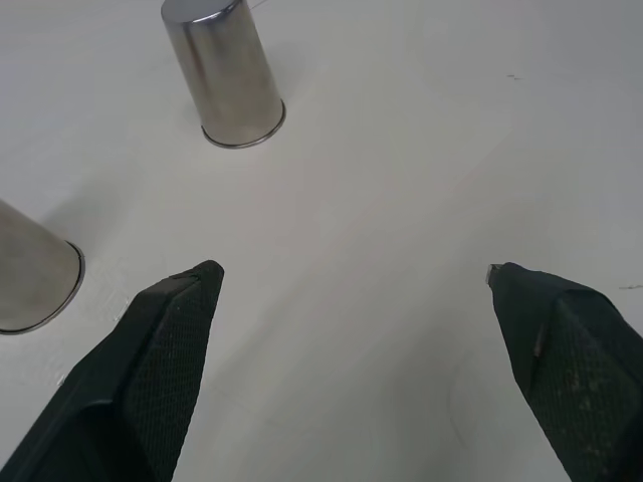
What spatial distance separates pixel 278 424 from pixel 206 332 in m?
0.09

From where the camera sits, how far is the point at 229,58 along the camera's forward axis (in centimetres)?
22.7

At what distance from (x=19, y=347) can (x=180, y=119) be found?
0.576 ft

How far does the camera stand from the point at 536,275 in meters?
0.08

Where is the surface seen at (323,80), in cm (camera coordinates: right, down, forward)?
(0.1, -11.6, 28.2)

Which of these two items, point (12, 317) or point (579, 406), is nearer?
point (579, 406)

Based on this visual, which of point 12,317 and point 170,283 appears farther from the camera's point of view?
point 12,317

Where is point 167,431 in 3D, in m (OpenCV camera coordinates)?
(-0.027, 0.033, 0.068)

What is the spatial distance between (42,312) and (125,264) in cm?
4.9

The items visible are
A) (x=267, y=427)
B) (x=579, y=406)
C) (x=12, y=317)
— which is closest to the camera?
(x=579, y=406)

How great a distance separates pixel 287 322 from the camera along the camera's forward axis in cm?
18.9

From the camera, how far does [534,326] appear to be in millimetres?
77

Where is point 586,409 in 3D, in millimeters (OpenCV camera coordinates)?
(44, 28, 64)

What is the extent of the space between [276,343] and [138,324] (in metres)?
0.12

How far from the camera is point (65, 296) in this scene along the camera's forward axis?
0.718 ft

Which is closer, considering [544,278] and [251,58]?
[544,278]

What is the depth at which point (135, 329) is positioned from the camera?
6.6 centimetres

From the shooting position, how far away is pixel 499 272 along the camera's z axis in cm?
9.5

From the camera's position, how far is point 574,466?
0.07 metres

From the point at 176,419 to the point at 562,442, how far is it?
7.0 cm

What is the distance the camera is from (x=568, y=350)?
0.224 ft

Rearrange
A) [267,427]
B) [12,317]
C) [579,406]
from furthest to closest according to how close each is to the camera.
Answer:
[12,317] > [267,427] > [579,406]
